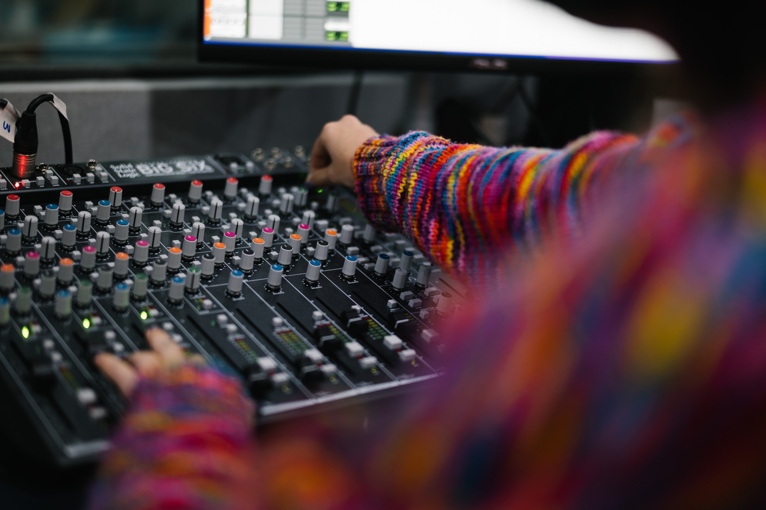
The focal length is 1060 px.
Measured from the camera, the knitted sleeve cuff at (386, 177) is nine hundred seventy-six millimetres away.
